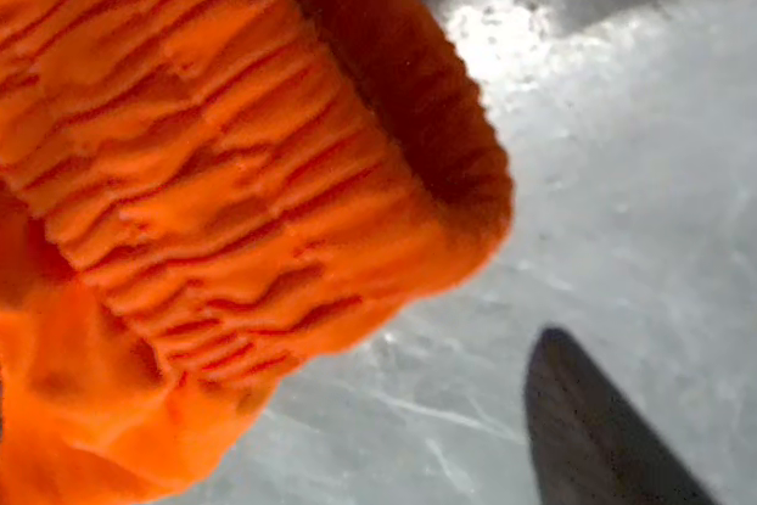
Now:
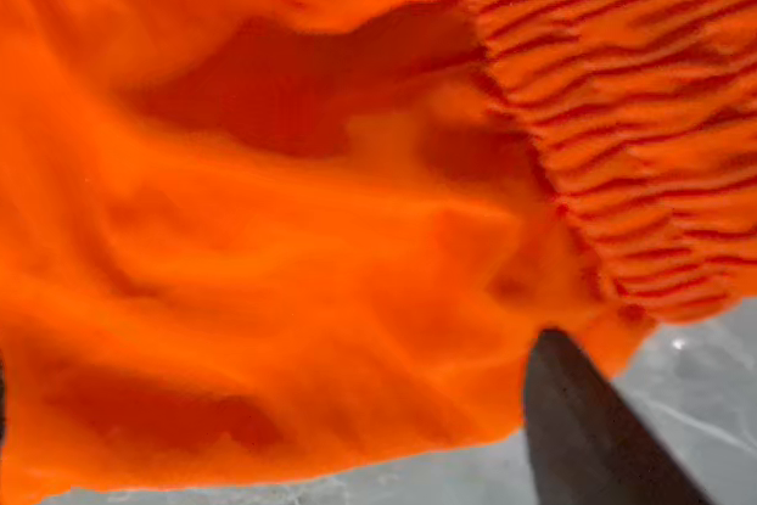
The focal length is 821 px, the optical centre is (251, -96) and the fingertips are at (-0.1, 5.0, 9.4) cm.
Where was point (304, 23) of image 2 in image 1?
out of view
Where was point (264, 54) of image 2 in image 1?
out of view
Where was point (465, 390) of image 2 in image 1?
[120, 451]
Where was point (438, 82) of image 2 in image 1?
out of view
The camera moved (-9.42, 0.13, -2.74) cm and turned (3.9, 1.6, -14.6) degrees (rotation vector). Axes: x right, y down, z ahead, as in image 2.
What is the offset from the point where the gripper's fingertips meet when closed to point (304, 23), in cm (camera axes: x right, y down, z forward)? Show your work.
In image 1: out of view, so can't triangulate
Depth ≈ 15.7 cm
Right of the camera ≈ 1.0 cm
Down from the camera ≈ 2.1 cm
Offset = (right, down, depth) - fingertips = (1.0, 2.1, 15.7) - (-0.1, 5.0, 9.4) = (1.1, -2.9, 6.3) cm
Between the fingers? no
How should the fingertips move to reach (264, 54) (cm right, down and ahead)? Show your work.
In image 1: out of view, so can't triangulate
Depth ≈ 16.1 cm
Right of the camera = (x - centre x) · depth / focal length = (264 - 251) · 16.1 / 821 = 0.3 cm
Down from the camera = (y - centre y) · depth / focal length = (54 - (-96)) · 16.1 / 821 = 2.9 cm
Offset = (right, down, depth) - fingertips = (0.3, 2.9, 16.1) - (-0.1, 5.0, 9.4) = (0.4, -2.1, 6.7) cm
Between the fingers? no
